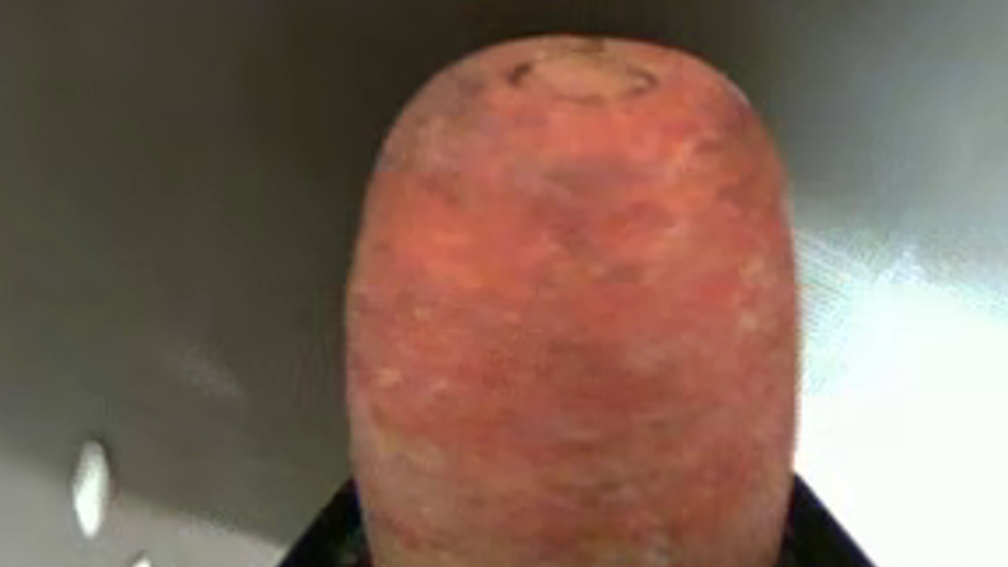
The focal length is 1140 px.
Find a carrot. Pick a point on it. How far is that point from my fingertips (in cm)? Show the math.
Where the fingertips would meet: pixel (567, 532), depth ≈ 9.5 cm
Carrot: pixel (575, 271), depth ≈ 6.5 cm
Forward = object depth − fingertip depth = 6.5 − 9.5 = -3.0 cm
Right of the fingertips ≈ 0.1 cm
Down from the fingertips ≈ -2.6 cm
Straight-line distance = √(forward² + right² + down²) = √((-3.0)² + 0.1² + (-2.6)²) = 4.0 cm
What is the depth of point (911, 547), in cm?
9.6
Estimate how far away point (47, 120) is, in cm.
8.0
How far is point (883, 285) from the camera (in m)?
0.086
